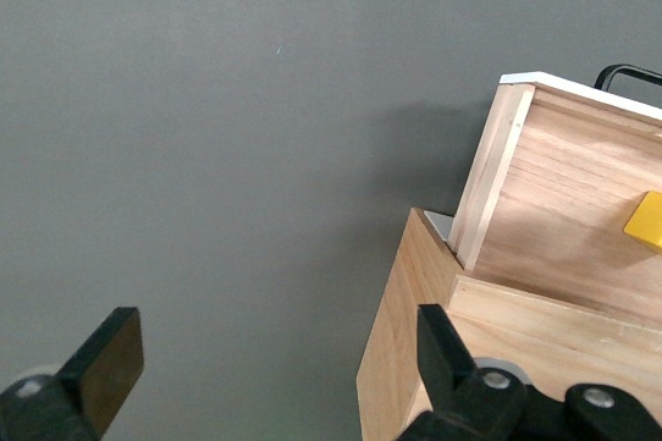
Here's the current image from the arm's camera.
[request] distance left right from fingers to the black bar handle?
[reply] right: 0.33 m
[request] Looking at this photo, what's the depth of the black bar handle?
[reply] 0.43 m
